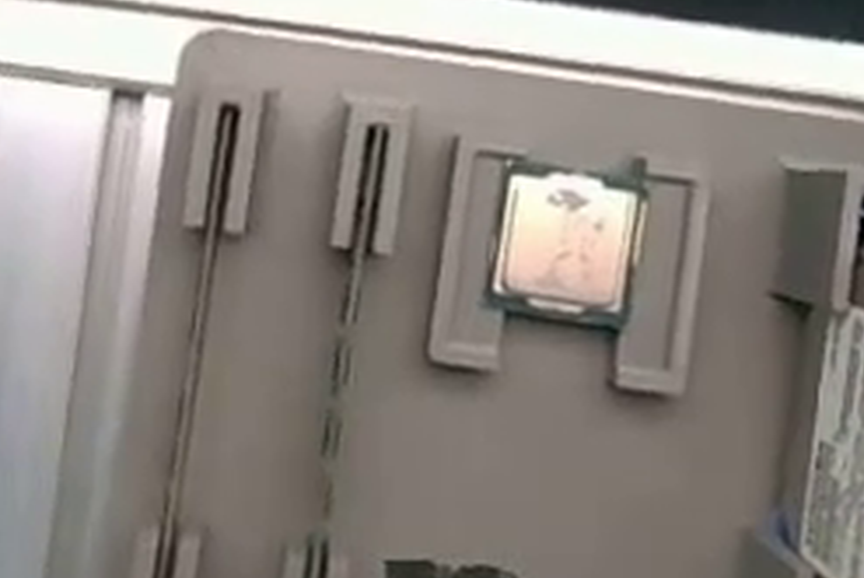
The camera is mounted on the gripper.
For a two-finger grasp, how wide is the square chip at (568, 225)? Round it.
0.03 metres.
